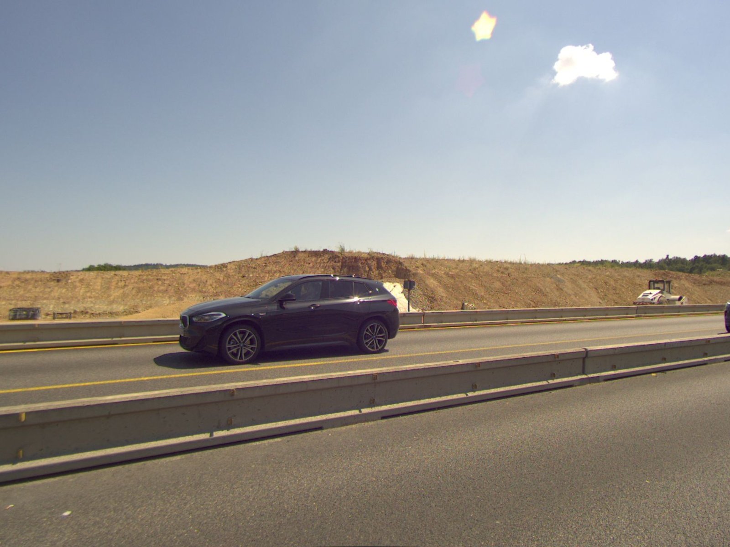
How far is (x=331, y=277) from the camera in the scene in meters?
48.8

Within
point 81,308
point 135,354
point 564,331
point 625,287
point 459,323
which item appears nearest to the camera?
point 135,354

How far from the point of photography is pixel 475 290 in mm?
49581

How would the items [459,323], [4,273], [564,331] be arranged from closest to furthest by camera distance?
[564,331] → [459,323] → [4,273]

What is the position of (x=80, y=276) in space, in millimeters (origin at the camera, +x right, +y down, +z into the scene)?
(-29719, 331, 47142)

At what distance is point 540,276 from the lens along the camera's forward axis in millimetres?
58643

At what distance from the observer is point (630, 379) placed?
6.66 m

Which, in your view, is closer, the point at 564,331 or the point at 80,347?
the point at 80,347

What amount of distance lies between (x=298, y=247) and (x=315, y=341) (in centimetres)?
4582

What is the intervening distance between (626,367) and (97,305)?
156 ft

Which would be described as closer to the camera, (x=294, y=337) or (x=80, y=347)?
(x=294, y=337)

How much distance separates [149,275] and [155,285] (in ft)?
6.45

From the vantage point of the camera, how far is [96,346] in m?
9.04

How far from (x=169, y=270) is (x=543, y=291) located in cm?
4371

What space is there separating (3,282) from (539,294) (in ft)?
186

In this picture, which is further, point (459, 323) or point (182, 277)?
point (182, 277)

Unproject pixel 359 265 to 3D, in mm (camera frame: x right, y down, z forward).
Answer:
(-578, -797, 49393)

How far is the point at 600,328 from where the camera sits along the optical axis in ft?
44.3

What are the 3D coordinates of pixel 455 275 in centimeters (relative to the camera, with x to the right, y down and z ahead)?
(1037, 17, 5128)

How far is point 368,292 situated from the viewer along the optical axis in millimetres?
10378

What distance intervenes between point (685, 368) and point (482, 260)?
2020 inches

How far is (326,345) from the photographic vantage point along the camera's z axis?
941cm

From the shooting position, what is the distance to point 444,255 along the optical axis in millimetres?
55264
